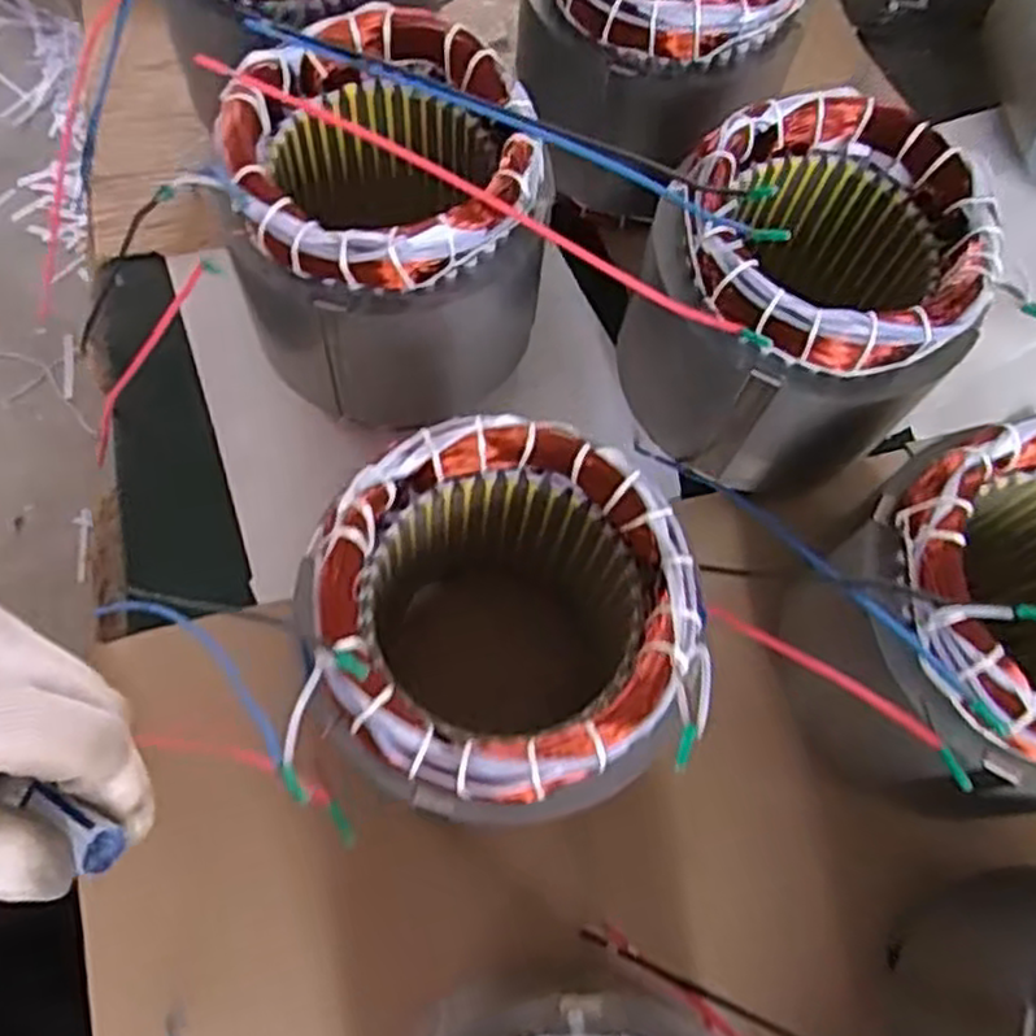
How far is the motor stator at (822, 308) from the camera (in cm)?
44.8
